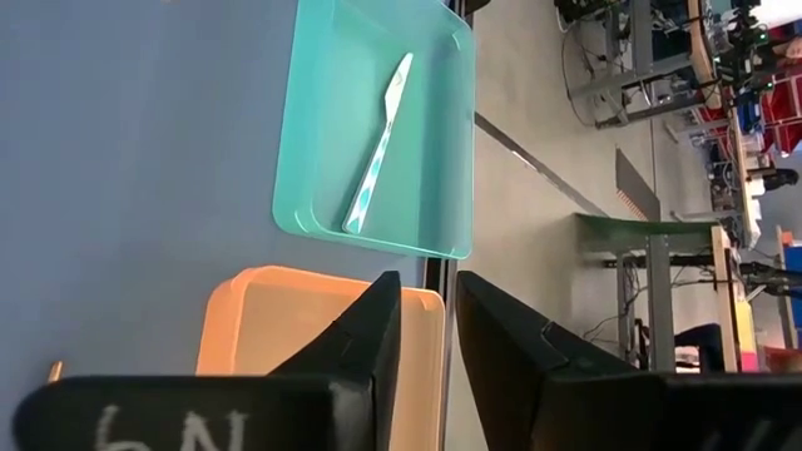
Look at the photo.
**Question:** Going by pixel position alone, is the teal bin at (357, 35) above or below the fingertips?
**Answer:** above

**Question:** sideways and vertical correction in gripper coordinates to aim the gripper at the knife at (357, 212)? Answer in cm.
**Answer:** left: 5 / down: 7

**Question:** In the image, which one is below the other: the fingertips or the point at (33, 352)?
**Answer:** the point at (33, 352)

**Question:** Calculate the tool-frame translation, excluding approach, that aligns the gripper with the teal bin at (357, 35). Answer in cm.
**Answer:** left: 5 / up: 9

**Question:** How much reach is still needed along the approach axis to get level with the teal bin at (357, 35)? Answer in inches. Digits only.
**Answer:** 14

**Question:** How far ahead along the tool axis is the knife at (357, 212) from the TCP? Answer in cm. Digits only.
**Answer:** 26

